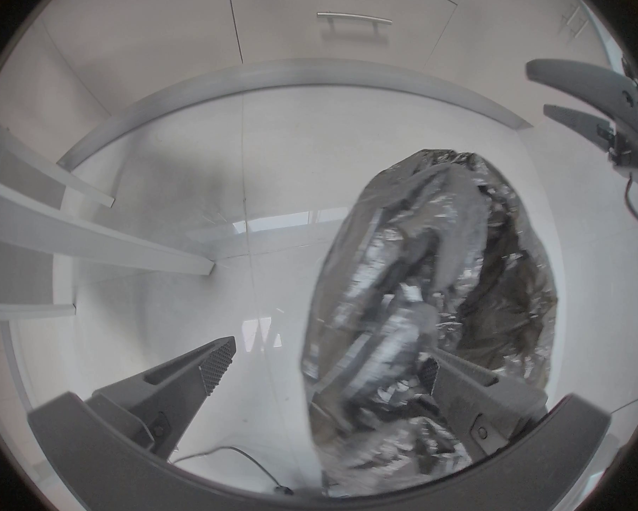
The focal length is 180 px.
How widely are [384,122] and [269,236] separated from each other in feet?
1.383

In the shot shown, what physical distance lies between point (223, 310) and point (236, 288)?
48 millimetres

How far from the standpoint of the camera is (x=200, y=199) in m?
0.326

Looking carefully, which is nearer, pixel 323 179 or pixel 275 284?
pixel 275 284

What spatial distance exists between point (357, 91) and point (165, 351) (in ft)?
2.638

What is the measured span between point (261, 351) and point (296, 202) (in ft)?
0.923

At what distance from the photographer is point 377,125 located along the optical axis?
397 millimetres

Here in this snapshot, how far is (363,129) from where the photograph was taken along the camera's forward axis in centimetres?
39.0

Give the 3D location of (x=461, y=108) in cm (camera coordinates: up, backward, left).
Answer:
(57.2, -47.4, -56.1)

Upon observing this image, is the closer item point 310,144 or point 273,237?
point 273,237

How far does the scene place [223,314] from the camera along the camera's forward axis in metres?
0.297

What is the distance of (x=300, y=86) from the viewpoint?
1.314 feet

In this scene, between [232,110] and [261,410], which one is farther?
[232,110]

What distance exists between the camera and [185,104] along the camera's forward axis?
0.353 m

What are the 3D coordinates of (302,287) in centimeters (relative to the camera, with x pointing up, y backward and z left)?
(-5.7, -32.1, 2.9)

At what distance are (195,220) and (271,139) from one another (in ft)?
0.794

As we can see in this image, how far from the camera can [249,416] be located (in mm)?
268

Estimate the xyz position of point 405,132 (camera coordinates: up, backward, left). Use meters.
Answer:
(0.327, -0.403, -0.231)

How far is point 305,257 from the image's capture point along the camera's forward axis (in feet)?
1.077

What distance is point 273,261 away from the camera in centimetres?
32.1

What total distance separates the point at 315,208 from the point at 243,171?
17.2 cm
